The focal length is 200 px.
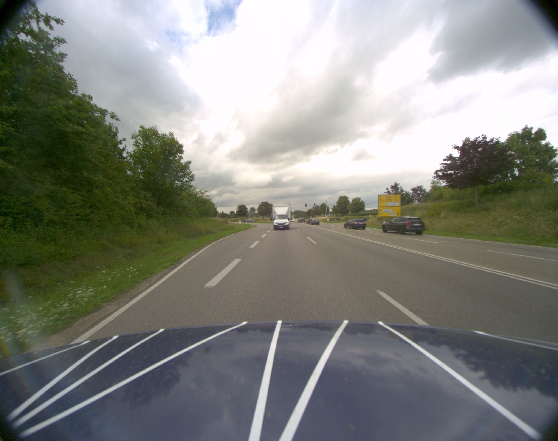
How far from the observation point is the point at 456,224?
20.1 meters

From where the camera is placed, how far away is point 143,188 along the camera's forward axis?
1794 cm

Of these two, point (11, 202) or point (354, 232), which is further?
point (354, 232)

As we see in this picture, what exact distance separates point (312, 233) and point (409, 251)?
11756 mm

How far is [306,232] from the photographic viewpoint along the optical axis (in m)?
21.9

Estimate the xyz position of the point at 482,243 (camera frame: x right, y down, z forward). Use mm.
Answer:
(12902, 1295, 12502)

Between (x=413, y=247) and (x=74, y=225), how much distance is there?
16442 millimetres

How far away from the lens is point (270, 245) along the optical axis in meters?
12.1

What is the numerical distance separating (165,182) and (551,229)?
97.3 feet

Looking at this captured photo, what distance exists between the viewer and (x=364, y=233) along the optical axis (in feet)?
66.8

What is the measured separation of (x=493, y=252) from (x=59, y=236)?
18.5m

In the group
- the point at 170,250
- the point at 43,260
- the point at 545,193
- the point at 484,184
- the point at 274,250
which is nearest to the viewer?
the point at 43,260

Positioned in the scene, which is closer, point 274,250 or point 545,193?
point 274,250

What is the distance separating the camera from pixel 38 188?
8.00 metres

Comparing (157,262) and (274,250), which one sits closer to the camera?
(157,262)

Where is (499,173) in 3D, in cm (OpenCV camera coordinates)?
(2356, -526, 2103)

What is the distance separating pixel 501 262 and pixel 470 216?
18116mm

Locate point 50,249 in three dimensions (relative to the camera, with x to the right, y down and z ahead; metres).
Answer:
(-7.66, 0.90, 6.53)

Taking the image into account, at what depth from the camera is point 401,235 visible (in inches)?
695

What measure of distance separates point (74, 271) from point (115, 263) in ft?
5.77

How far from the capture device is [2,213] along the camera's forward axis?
6.69 metres

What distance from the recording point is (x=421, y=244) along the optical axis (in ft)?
39.3

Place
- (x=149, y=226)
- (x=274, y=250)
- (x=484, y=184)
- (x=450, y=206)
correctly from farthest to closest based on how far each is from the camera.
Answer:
(x=450, y=206), (x=484, y=184), (x=149, y=226), (x=274, y=250)
